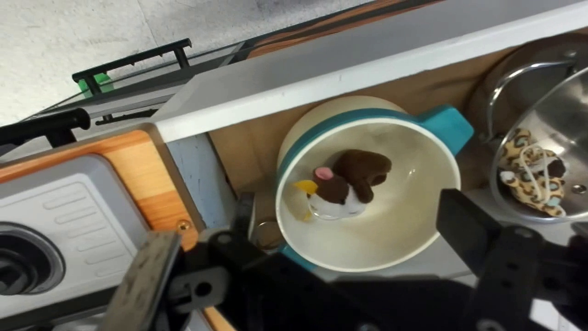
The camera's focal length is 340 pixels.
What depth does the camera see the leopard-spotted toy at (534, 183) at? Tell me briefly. 0.232 metres, roughly.
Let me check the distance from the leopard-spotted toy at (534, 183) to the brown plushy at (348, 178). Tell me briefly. roughly 0.126 metres
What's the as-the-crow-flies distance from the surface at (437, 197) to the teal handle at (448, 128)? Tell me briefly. Straight line: 0.051 metres.
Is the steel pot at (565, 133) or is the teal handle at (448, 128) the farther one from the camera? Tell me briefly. Farther: the steel pot
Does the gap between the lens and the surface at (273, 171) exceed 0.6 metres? no
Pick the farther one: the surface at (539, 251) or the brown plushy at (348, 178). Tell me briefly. My answer is the brown plushy at (348, 178).
